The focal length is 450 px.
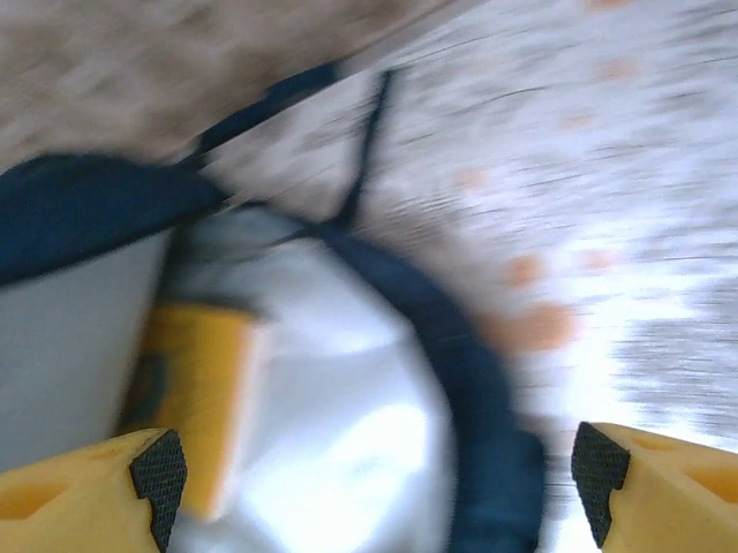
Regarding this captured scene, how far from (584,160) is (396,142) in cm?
14.9

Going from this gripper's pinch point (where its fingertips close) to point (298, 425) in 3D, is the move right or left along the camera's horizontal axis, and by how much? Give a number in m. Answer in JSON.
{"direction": "left", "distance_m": 0.049}

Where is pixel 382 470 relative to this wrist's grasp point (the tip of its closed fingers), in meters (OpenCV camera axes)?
(0.004, 0.075, 0.161)

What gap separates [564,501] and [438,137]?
0.264 meters

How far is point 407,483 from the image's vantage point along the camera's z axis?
0.245 metres

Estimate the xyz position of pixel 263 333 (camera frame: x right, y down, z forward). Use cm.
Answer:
(-7.8, 4.1, 32.1)

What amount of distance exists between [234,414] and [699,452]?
285mm

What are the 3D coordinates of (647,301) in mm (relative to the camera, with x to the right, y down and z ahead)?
(158, 14, 256)

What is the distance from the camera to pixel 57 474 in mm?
72

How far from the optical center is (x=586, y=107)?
0.300 metres

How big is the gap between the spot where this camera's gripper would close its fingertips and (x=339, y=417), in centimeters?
19.1

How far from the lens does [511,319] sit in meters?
0.292

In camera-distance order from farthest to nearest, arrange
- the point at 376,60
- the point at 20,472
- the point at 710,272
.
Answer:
the point at 376,60 → the point at 710,272 → the point at 20,472

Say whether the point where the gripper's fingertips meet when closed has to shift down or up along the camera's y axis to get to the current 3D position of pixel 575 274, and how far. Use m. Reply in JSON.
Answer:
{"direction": "up", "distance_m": 0.036}

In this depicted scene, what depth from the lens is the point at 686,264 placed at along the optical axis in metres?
0.250

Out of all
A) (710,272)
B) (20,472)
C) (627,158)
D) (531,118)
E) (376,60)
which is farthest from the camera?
(376,60)

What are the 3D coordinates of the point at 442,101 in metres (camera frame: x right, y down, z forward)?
(0.056, -0.140, 0.361)

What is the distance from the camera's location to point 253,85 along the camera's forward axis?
47.9 cm

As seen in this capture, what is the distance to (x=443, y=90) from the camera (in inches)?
14.30

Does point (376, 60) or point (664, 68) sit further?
point (376, 60)

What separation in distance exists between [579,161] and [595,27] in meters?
0.102

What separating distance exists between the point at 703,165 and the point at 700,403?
0.135 m

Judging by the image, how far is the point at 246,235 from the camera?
14.17 inches

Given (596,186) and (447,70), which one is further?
(447,70)

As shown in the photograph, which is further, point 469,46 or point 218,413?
point 469,46

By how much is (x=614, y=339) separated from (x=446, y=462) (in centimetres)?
12.1

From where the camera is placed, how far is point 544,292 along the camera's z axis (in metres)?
0.286
